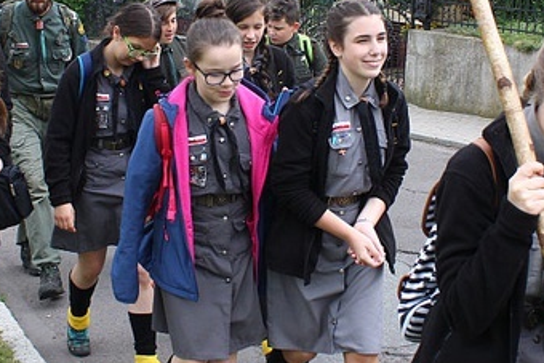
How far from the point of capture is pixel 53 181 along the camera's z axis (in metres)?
4.88

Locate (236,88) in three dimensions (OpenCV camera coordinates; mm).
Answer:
(-139, -357, 3908)

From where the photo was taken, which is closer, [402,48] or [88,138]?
[88,138]

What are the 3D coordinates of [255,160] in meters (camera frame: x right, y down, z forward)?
(-0.07, -0.08, 3.92)

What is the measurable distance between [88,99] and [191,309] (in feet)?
4.92

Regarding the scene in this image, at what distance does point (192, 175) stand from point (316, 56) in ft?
9.61

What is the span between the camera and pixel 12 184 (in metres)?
4.63

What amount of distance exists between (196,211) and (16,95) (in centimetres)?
287

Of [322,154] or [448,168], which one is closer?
[448,168]

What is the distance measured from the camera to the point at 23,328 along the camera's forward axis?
5.80 meters

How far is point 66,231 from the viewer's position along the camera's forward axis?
4.95m

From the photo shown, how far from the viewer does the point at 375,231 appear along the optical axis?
3864 mm

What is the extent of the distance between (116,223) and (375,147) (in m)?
1.72

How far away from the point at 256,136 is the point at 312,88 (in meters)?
0.35

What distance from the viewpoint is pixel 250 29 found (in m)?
5.35

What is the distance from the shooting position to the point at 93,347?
18.0 feet

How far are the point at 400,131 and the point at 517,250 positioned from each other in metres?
1.78

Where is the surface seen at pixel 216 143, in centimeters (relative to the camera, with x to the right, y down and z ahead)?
(-21, -15, 387)

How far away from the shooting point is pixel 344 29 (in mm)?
3648

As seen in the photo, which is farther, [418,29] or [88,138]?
[418,29]

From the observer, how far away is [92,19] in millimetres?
27627

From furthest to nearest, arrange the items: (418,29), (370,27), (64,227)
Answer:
(418,29) > (64,227) > (370,27)

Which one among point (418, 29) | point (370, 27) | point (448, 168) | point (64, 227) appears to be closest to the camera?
point (448, 168)
